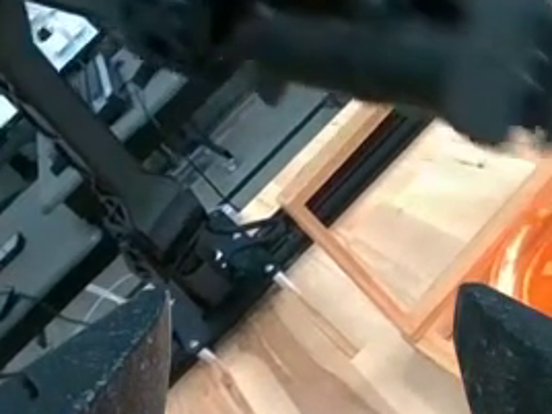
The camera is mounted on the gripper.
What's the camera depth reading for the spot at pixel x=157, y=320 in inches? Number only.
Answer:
3.6
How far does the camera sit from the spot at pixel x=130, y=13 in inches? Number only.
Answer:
13.4
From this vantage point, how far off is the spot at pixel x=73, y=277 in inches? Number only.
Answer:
38.5
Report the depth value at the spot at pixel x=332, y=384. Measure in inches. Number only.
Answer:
21.0
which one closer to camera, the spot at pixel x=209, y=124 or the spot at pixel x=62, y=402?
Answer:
spot at pixel x=62, y=402
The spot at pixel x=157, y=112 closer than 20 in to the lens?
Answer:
No
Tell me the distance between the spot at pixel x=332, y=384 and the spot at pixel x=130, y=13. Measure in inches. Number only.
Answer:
13.0
